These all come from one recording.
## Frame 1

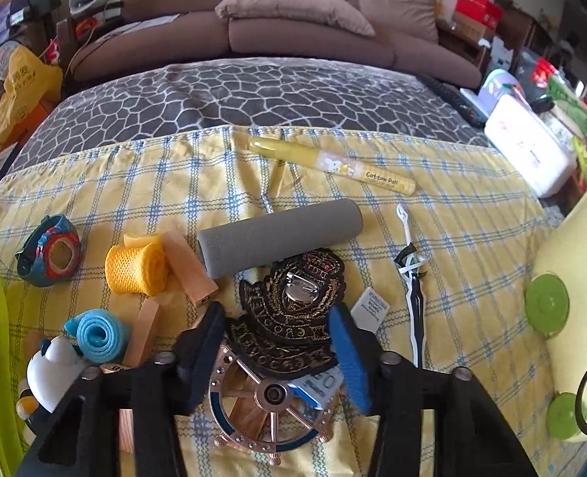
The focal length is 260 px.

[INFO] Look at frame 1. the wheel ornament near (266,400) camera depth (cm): 10.4
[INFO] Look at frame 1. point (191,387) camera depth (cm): 6.5
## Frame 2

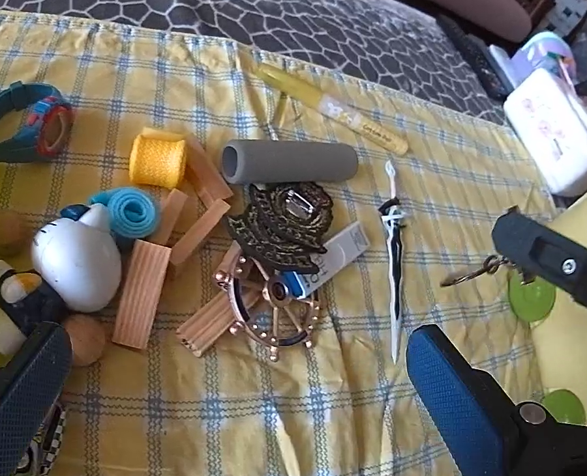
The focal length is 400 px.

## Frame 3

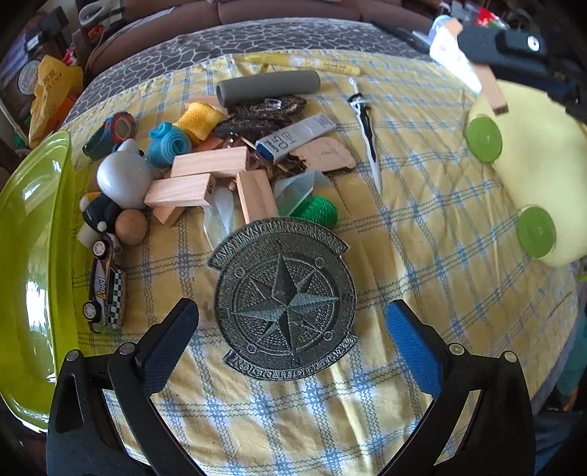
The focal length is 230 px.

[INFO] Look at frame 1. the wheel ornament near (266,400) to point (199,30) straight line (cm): 96.6
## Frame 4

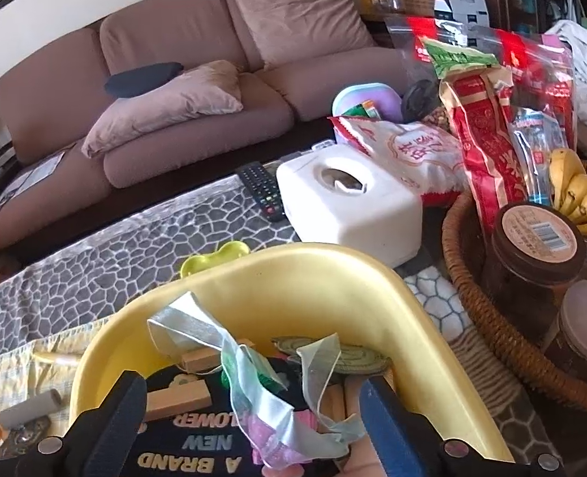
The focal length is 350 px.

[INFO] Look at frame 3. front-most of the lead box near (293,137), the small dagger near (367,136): lead box
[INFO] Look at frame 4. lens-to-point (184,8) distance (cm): 130.5
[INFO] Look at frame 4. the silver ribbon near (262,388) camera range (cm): 15.7
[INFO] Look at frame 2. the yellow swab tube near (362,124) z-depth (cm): 32.5
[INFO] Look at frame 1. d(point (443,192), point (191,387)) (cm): 25.9
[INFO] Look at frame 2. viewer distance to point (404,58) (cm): 45.9
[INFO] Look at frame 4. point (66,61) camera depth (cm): 121.2
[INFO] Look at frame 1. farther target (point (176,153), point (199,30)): point (199,30)
